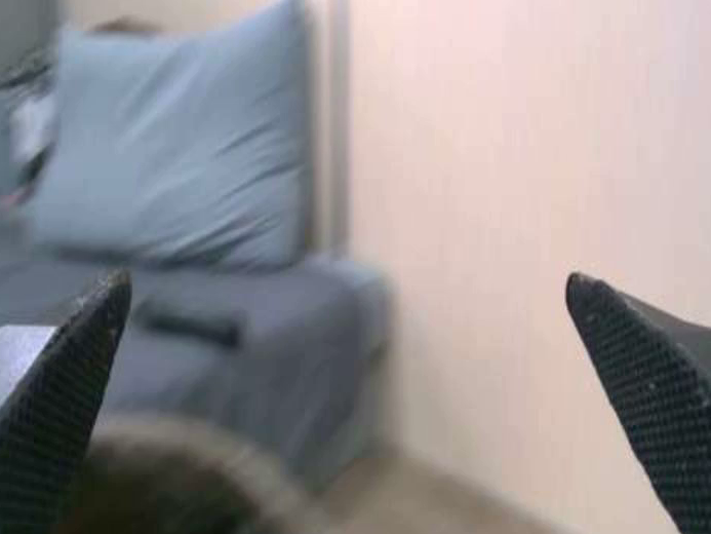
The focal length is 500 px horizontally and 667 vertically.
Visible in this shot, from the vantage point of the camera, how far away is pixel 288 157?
0.99m

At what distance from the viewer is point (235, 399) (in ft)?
2.15

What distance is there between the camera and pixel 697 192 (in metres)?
0.69

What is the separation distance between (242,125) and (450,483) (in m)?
0.66

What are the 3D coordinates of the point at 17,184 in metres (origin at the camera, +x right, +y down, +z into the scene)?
(-1.024, -0.188, 1.414)

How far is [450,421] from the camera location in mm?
981

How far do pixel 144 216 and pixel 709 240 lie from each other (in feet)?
2.99

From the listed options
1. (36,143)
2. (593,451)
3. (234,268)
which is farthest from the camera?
(36,143)

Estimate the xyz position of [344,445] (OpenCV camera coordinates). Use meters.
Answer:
(-0.024, 0.259, 0.967)

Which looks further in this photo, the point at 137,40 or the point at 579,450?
the point at 137,40

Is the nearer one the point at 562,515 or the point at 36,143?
the point at 562,515

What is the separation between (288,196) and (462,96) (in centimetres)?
34.8

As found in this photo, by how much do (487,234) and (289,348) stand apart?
1.215ft

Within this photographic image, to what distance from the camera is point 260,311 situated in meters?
0.78

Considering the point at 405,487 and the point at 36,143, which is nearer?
the point at 405,487

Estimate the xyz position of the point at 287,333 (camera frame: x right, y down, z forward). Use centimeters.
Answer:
(-10.4, 7.6, 75.0)

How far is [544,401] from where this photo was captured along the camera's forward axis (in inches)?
34.03

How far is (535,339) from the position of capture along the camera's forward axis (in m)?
0.85

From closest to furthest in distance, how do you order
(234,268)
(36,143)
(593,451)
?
(593,451) < (234,268) < (36,143)

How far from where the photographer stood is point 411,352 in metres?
1.01

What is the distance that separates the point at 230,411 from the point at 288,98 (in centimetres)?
52.6

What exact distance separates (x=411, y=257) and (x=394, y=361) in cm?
17.7

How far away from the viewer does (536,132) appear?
79.5 cm
